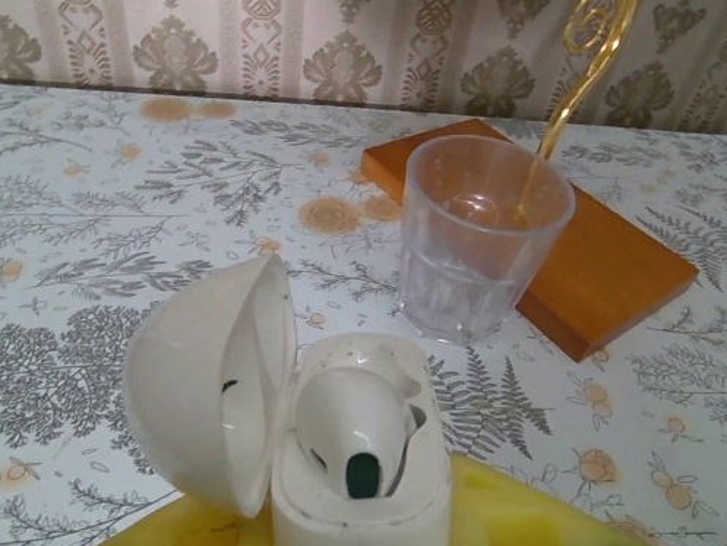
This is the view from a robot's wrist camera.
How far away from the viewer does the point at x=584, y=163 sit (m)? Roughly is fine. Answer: 0.49
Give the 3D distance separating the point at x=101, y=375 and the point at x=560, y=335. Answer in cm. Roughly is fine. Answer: 25
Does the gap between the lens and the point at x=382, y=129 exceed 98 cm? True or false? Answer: false
